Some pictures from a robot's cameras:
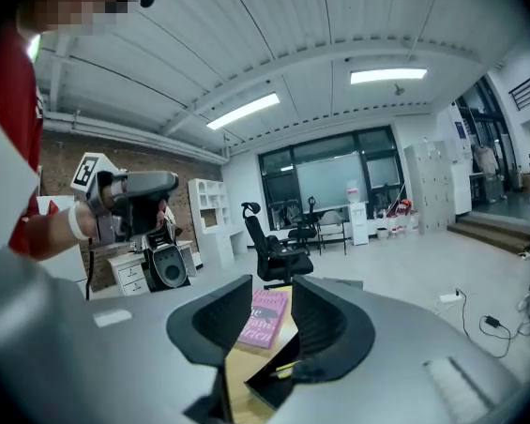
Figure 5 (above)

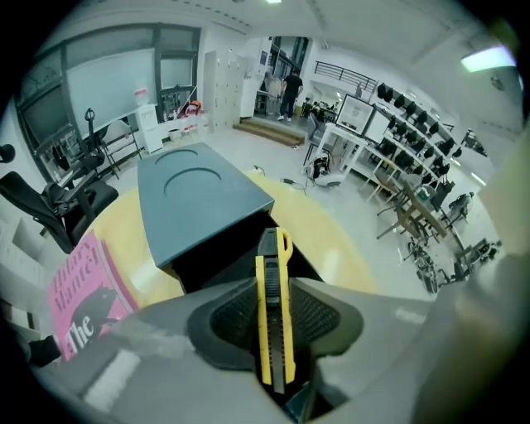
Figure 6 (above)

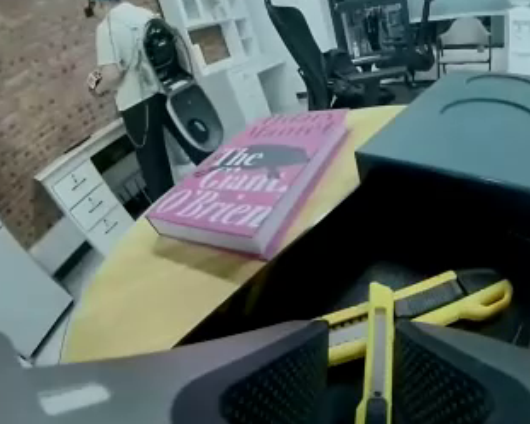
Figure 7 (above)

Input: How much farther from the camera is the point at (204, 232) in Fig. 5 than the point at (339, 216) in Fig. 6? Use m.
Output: 1.42 metres.
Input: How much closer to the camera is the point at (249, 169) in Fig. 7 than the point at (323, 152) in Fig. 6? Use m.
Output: 1.39 metres.
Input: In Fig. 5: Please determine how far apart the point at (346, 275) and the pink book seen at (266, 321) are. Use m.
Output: 1.75 metres.
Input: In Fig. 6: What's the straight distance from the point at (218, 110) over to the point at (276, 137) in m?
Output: 1.45 metres.
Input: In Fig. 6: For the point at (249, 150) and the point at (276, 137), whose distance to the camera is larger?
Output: The point at (276, 137).
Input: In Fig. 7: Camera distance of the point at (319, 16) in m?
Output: 2.52 metres.
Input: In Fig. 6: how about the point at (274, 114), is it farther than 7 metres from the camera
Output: No.
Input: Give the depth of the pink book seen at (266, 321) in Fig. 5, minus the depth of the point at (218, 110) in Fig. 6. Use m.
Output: -1.79 metres.
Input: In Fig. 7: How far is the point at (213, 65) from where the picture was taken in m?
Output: 2.73 metres.
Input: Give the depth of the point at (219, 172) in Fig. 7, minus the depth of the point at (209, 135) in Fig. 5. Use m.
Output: -2.49 metres.
